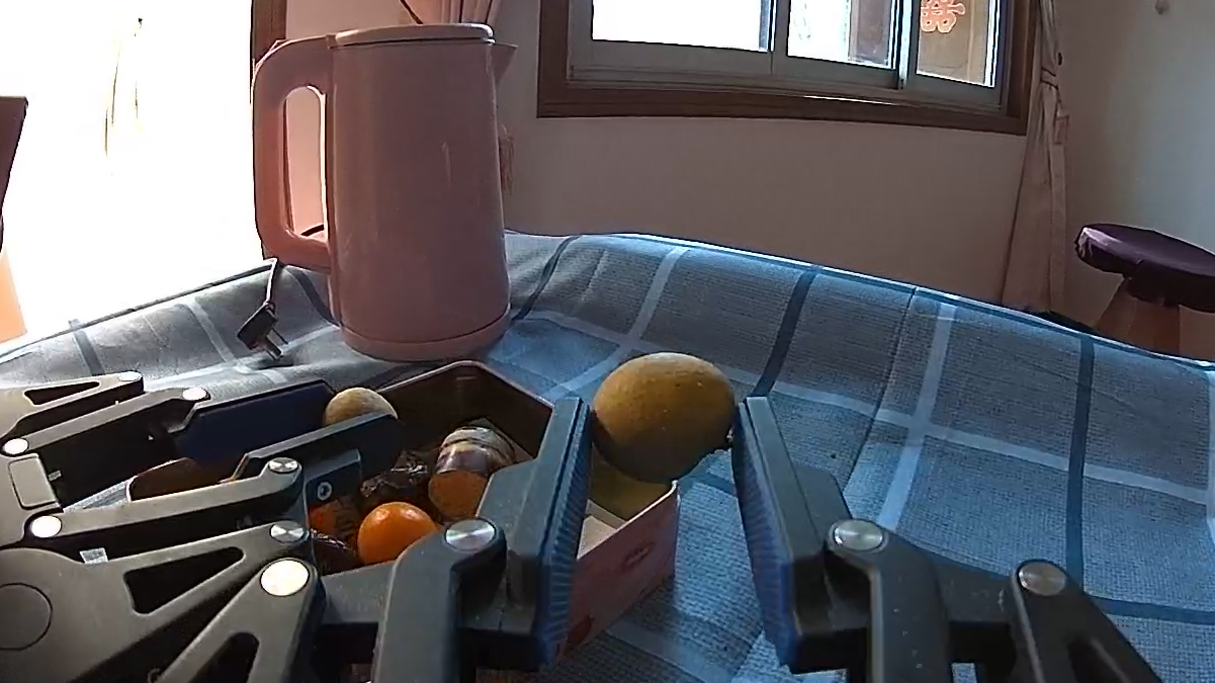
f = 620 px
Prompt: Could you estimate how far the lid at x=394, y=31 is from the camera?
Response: 35.0 centimetres

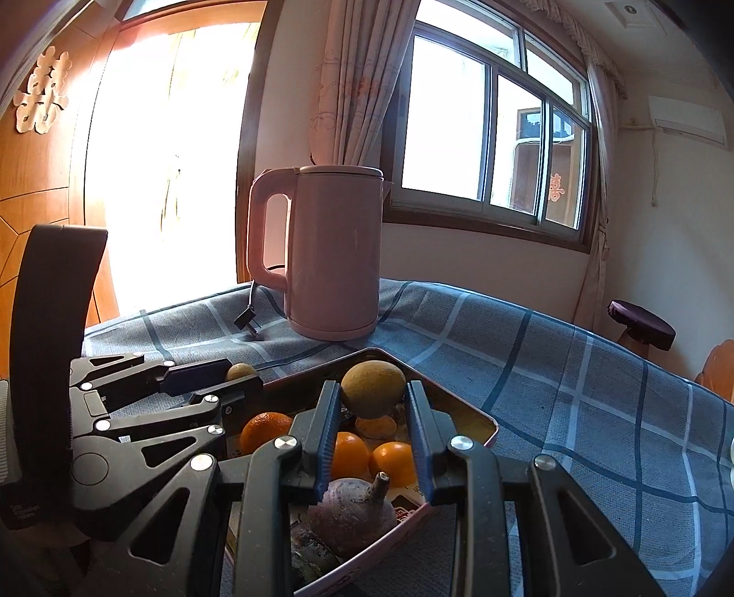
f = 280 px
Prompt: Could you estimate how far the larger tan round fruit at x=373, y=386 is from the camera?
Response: 11.0 centimetres

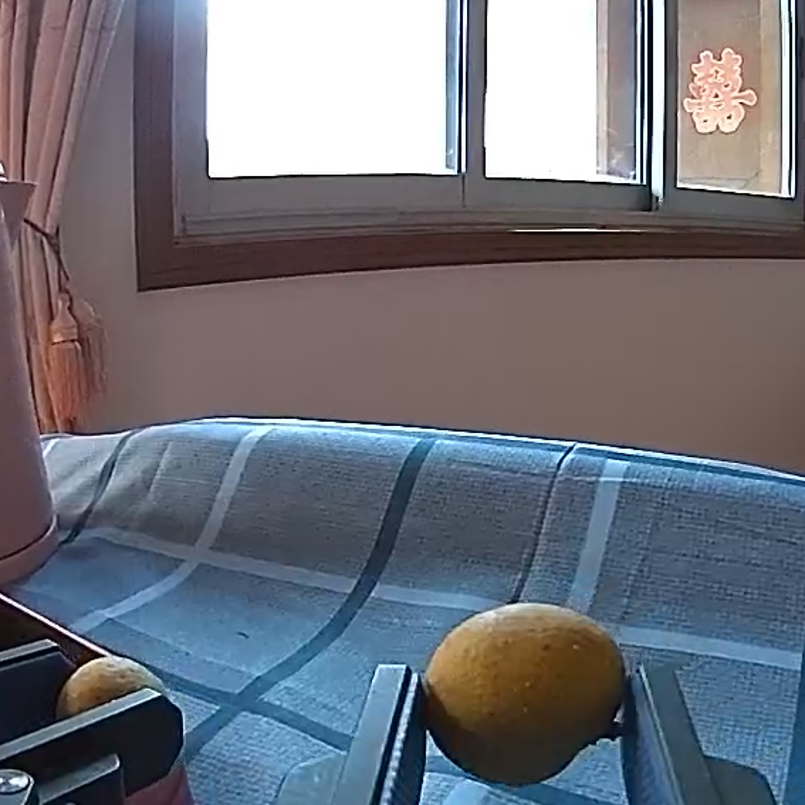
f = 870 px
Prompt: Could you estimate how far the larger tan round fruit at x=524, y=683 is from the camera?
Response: 11.1 centimetres

